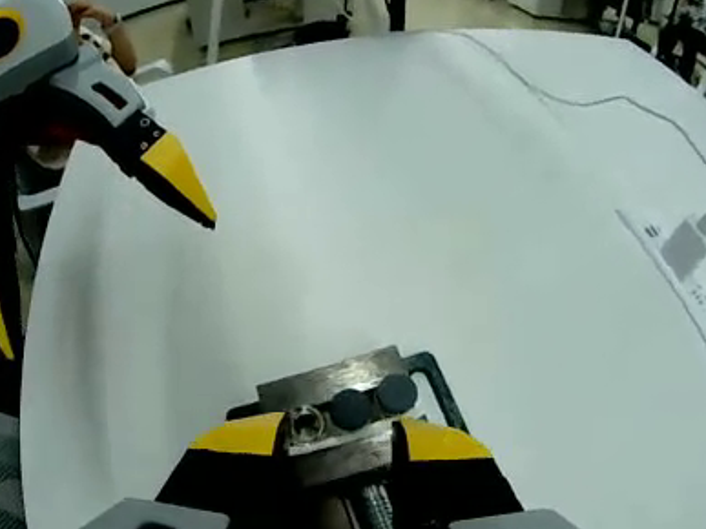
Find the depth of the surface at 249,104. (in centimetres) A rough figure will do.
Looks like 42 cm.
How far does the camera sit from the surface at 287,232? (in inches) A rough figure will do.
12 in from the camera.
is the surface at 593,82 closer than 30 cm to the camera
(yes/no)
no
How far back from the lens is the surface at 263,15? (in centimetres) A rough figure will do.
I'd estimate 239 cm.
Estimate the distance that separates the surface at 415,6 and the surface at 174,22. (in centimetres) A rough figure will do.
approx 211 cm
